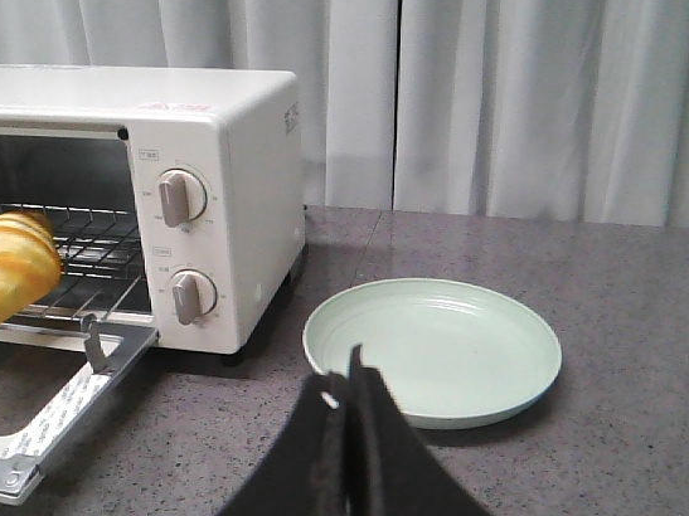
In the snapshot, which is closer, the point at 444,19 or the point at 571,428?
the point at 571,428

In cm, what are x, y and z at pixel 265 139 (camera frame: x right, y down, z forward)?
(-6.1, -9.2, 47.7)

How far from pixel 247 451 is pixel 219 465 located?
0.02 metres

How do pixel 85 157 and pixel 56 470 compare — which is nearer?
pixel 56 470

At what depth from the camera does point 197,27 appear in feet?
2.48

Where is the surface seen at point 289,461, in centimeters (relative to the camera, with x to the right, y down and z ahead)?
(-0.7, 2.7, 8.2)

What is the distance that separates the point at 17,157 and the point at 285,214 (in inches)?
12.13

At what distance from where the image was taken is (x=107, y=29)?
780 mm

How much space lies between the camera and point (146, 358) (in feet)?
1.66

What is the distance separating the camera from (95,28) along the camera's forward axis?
781 mm

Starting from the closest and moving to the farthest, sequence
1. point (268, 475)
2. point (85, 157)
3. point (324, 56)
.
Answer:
point (268, 475), point (85, 157), point (324, 56)

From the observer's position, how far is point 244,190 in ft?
1.44

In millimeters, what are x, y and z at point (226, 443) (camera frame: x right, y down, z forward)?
(-79, 124, 417)

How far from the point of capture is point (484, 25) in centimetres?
69.7

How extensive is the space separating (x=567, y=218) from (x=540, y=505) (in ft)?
1.57

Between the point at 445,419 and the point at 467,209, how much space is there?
17.12 inches

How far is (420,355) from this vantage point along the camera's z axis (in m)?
0.50

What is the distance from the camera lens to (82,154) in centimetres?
62.9

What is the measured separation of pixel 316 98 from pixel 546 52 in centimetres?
27.5

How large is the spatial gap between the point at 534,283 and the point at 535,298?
33 millimetres

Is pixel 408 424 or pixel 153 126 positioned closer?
pixel 408 424

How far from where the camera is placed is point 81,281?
59.0 centimetres

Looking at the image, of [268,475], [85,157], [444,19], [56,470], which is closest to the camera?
[268,475]
